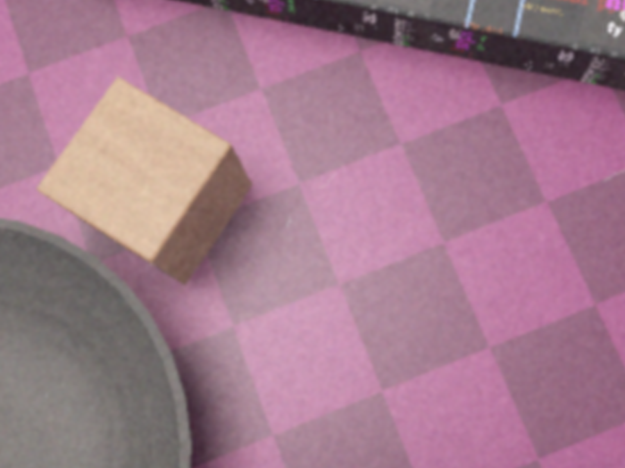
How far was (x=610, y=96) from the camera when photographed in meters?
0.265

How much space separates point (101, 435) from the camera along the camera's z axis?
0.247 meters

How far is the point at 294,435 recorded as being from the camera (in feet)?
0.808

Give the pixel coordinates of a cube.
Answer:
[148,180]

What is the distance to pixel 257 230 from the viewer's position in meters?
0.263
